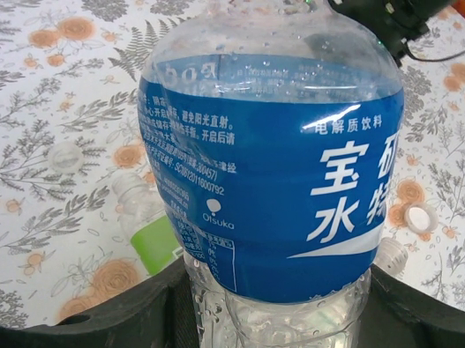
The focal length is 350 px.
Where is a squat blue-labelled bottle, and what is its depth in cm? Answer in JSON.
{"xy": [269, 176], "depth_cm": 6.4}
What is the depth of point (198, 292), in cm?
11.3
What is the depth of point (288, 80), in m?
0.064
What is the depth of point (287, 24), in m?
0.078
